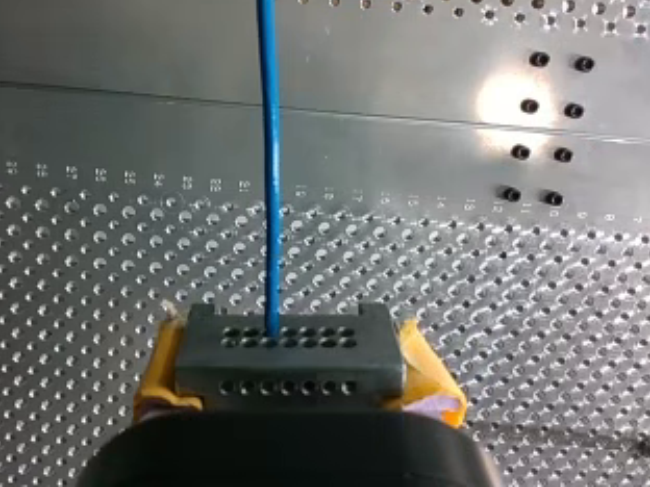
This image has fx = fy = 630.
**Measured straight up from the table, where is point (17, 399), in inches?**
It's 0.0 in up.

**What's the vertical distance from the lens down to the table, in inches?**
The camera is at 17.0 in.

